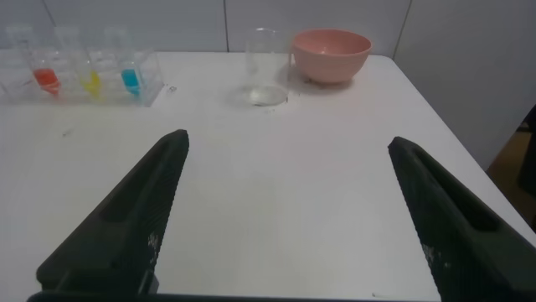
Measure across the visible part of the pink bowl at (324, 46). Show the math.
Real size ≈ 12.4 cm
Edges: (294, 53), (365, 58)
Apparent size = √((365 - 294)² + (58 - 53)²) = 71 px
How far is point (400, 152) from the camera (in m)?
0.11
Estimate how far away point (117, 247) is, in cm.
6.7
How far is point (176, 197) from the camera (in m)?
0.31
